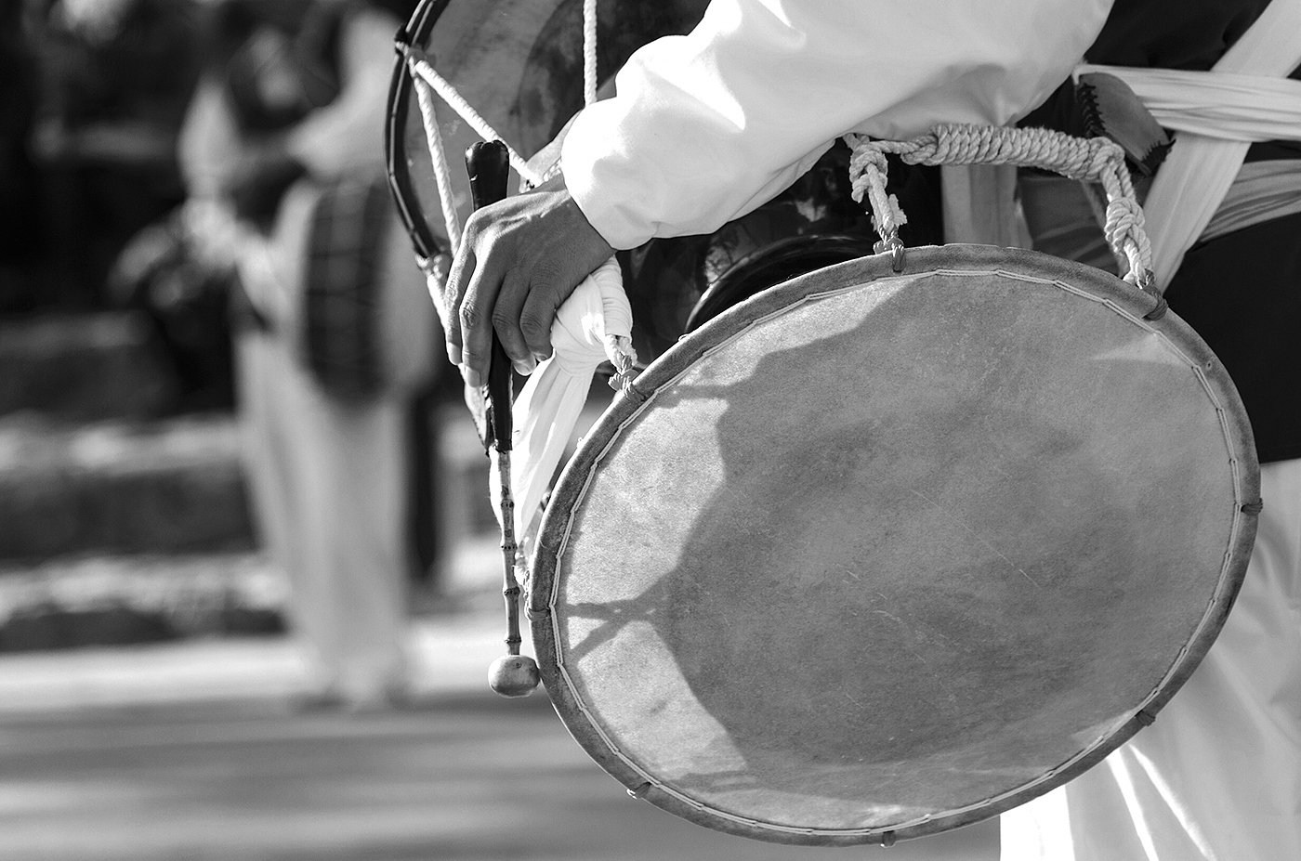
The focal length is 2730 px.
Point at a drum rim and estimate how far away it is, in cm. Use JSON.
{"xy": [783, 302], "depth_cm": 157.5}
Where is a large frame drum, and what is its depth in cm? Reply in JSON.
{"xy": [894, 548], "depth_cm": 166.2}
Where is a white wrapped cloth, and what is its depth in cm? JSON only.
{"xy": [563, 390], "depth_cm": 173.9}
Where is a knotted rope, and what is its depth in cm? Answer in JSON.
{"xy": [1011, 152], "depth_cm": 173.8}
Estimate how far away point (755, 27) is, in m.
1.653
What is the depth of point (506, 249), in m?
1.687
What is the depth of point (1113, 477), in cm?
167.2
